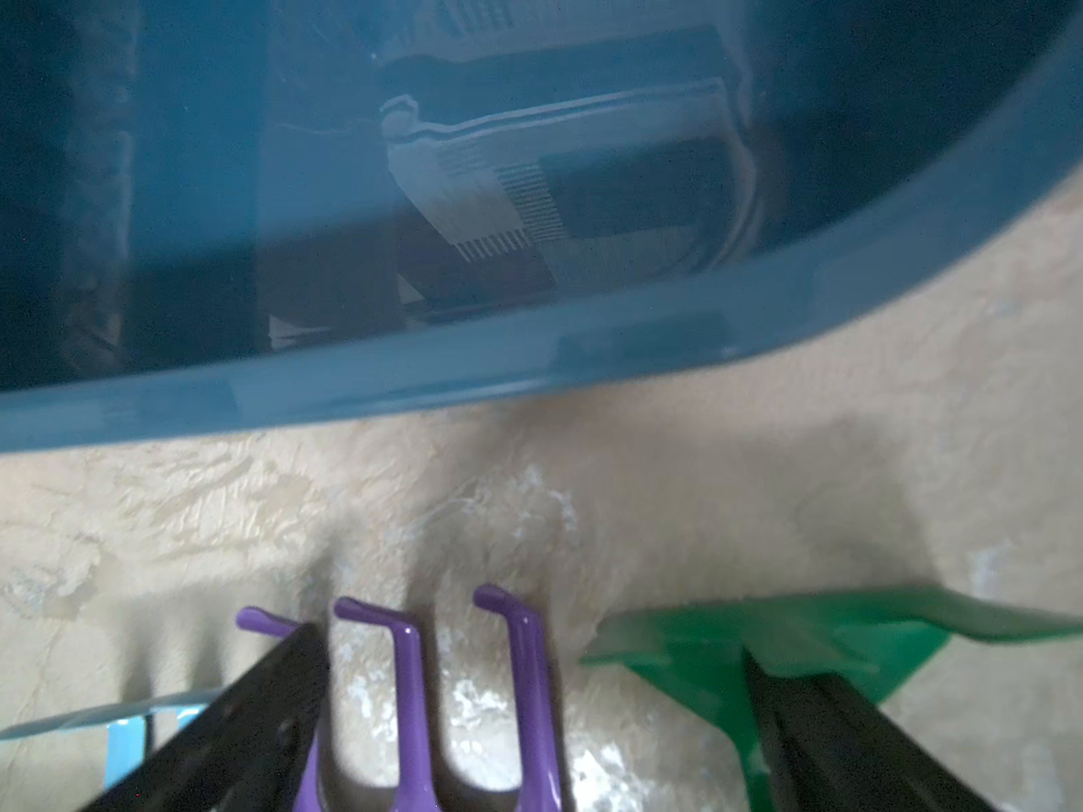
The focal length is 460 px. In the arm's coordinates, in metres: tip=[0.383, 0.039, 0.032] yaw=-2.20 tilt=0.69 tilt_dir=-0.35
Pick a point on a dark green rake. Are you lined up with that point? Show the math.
Dark green rake: at (776, 632)
Spot straight below the gripper: (557, 640)
Error right in the image: about 0.047 m
Error up in the image: about 0.007 m
Image right, in the arm's axes = (cos(yaw), sin(yaw)) = (cos(-2.20), sin(-2.20)) = (-0.589, -0.808)
Image up, in the arm's axes = (-sin(yaw), cos(yaw)) = (0.808, -0.589)
Move = error right * image right + error up * image up = 0.047 * (-0.589, -0.808) + 0.007 * (0.808, -0.589) = (-0.022, -0.042) m
Target = tip + move = (0.383, 0.039) + (-0.022, -0.042) = (0.361, -0.003) m
Length of the move = sqrt((-0.022)^2 + (-0.042)^2) = 0.047 m
Lined up (within 0.02 m)? 0.047 >= 0.02, so no
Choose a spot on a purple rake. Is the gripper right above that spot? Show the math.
Purple rake: at (411, 702)
Spot straight below the gripper: (557, 640)
Error right in the image: about -0.037 m
Error up in the image: about -0.017 m
Image right, in the arm's axes = (cos(yaw), sin(yaw)) = (cos(-2.20), sin(-2.20)) = (-0.589, -0.808)
Image up, in the arm's axes = (-sin(yaw), cos(yaw)) = (0.808, -0.589)
Move = error right * image right + error up * image up = -0.037 * (-0.589, -0.808) + (-0.017) * (0.808, -0.589) = (0.008, 0.040) m
Target = tip + move = (0.383, 0.039) + (0.008, 0.040) = (0.391, 0.079) m
Length of the move = sqrt(0.008^2 + 0.040^2) = 0.041 m
Lined up (within 0.02 m)? 0.041 >= 0.02, so no
